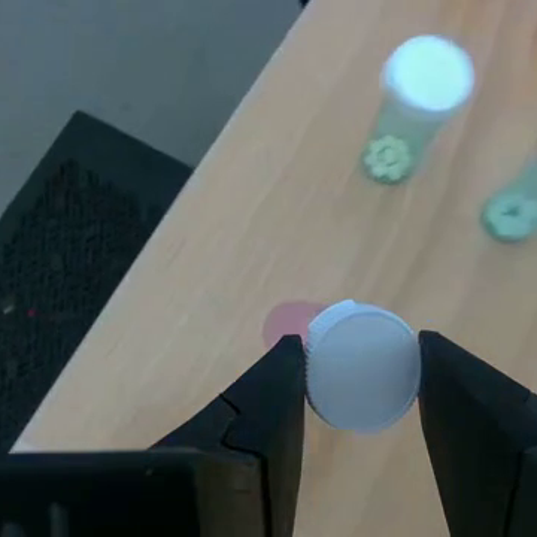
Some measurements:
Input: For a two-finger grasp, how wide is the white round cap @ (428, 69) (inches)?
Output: 1.0 inches
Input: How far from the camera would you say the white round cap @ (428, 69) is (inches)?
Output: 5.7 inches
